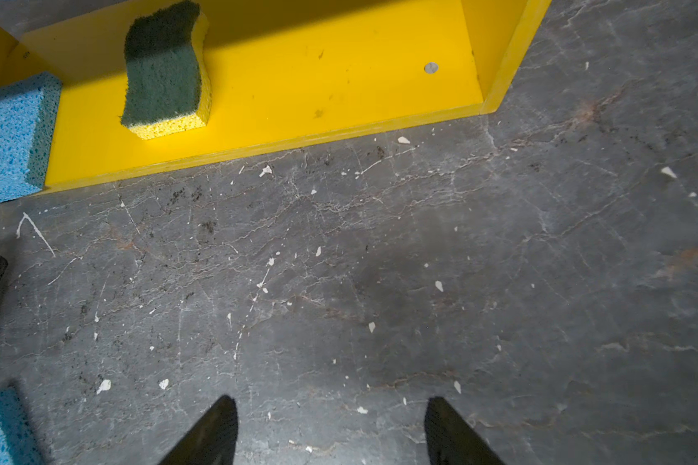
If rows were numbered upward starting from the bottom edge, which of the blue sponge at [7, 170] or the scourer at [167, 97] would be in a lower-numbered row? the blue sponge
Which is horizontally closer to the right edge of the image, the blue sponge or the scourer? the scourer
Does a push to the left in the image carry the blue sponge away from or toward the scourer? away from
